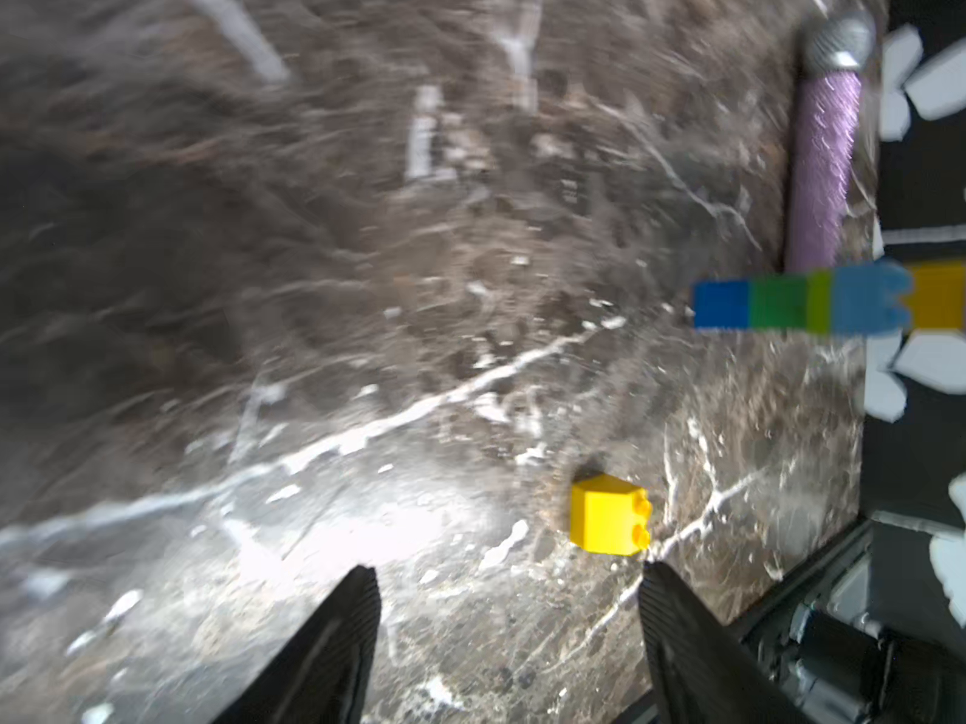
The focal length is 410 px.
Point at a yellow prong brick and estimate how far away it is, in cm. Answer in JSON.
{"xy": [609, 502], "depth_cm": 22.6}
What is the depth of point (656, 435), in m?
0.285
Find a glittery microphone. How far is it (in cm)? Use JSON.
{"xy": [839, 47], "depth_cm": 36.0}
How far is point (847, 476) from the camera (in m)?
0.554
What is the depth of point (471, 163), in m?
0.188
